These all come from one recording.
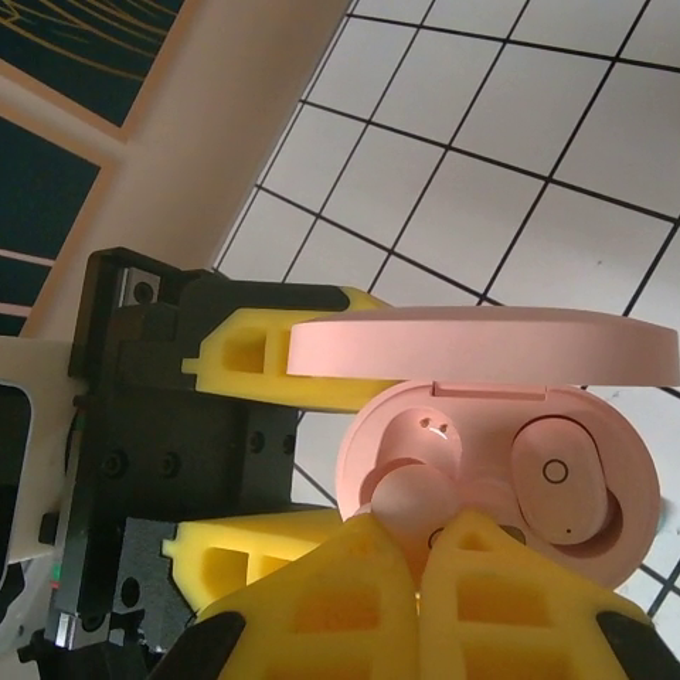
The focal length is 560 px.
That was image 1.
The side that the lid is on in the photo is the right.
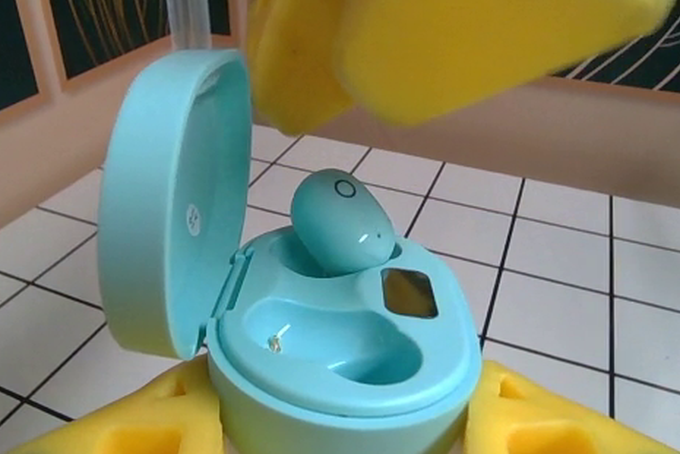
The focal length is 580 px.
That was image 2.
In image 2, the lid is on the left.
